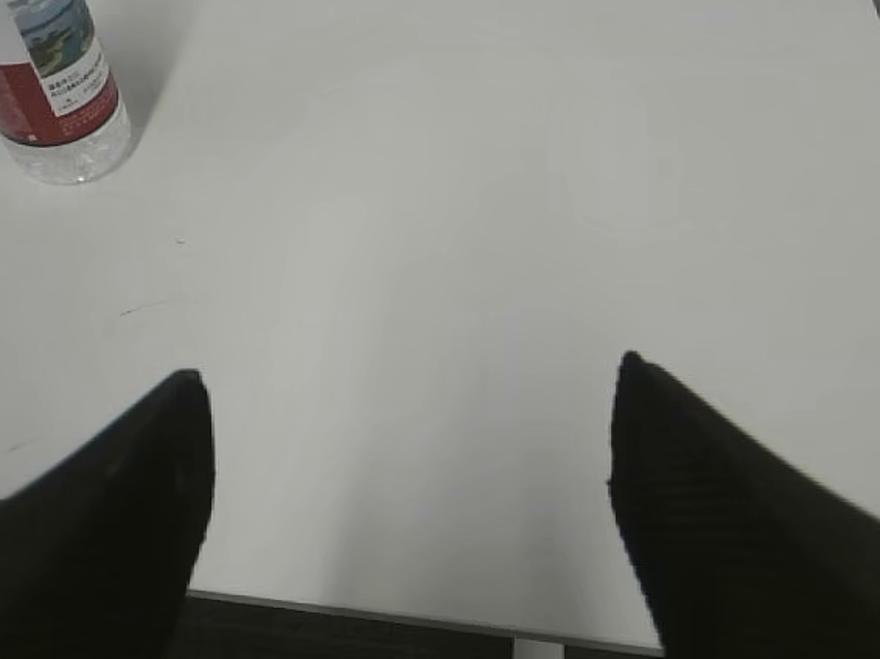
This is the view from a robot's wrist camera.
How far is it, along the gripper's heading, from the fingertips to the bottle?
approx. 26.4 centimeters
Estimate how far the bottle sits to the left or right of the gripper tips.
left: 16.8 centimeters
